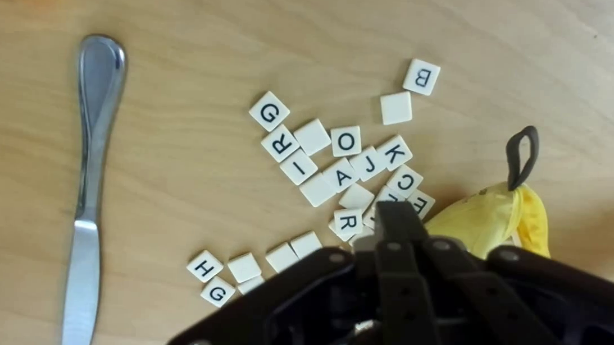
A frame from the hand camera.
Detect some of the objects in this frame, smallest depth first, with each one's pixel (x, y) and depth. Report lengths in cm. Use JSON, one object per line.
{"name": "yellow plush toy", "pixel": [484, 221], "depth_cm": 25.0}
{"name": "white letter tile", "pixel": [421, 77], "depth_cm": 25.3}
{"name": "white letter tile", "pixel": [269, 111], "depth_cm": 25.4}
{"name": "white letter tile", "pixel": [280, 143], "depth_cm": 26.2}
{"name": "white letter tile", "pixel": [346, 141], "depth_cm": 26.4}
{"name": "white letter tile", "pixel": [298, 167], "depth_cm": 26.8}
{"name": "white letter tile", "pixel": [395, 151], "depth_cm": 26.9}
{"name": "white letter tile", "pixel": [369, 162], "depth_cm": 27.0}
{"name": "white letter tile", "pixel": [340, 175], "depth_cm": 27.3}
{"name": "white letter tile", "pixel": [405, 180], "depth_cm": 27.7}
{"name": "white letter tile", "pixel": [204, 266], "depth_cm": 28.9}
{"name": "white letter tile", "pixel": [217, 291], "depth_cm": 29.7}

